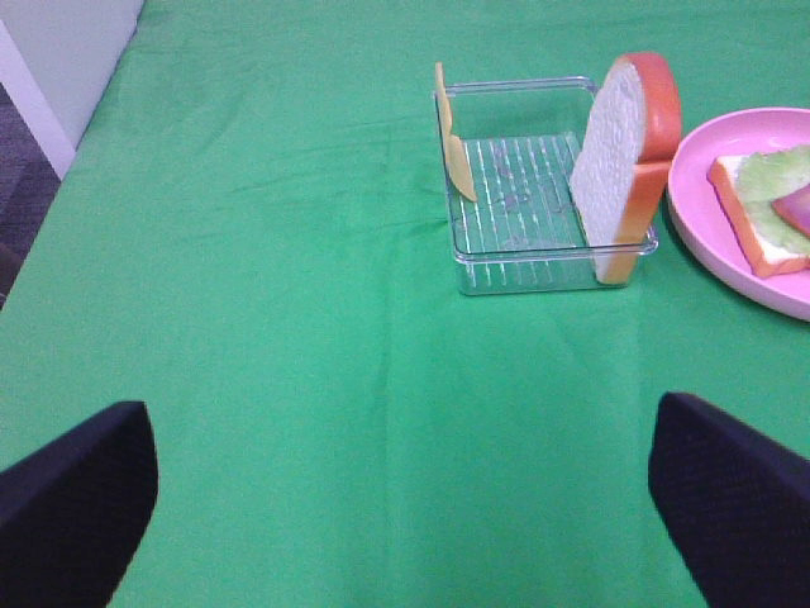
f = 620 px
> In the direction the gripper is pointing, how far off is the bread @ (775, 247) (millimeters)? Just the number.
305
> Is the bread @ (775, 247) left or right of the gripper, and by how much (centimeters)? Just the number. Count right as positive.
25.9
